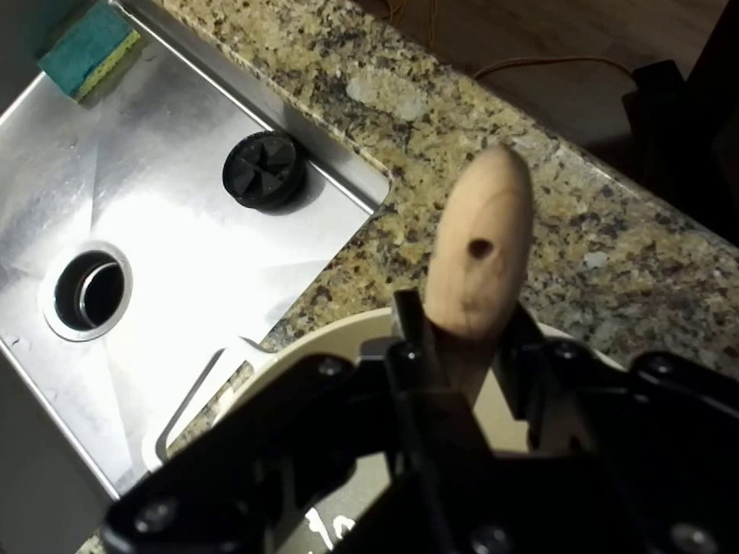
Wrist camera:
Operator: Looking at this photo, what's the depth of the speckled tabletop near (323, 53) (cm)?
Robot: 42.4 centimeters
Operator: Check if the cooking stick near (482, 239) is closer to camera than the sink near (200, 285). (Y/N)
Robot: Y
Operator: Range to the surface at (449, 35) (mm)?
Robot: 1338 millimeters
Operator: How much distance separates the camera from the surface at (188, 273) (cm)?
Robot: 59.4 centimeters
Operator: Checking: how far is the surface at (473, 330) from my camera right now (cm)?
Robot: 14.8 centimeters
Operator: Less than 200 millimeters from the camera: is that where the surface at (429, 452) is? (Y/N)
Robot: Y
